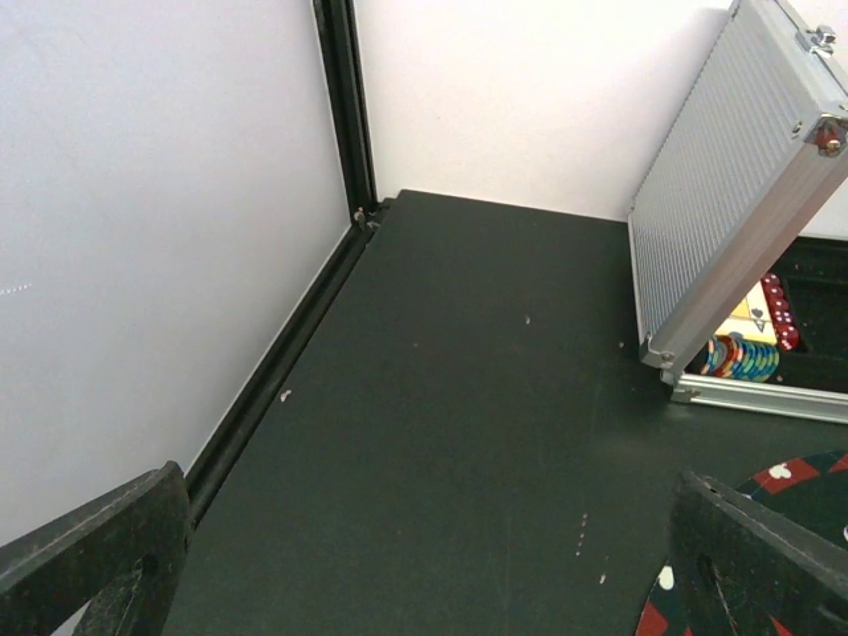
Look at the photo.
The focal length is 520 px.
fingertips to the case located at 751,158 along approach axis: 24.7 centimeters
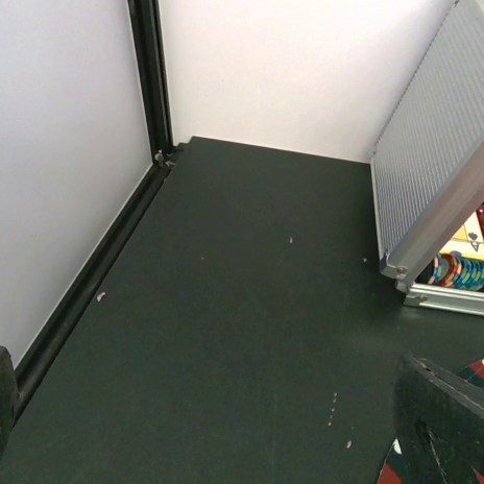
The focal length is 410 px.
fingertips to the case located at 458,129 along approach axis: 25.3 centimeters
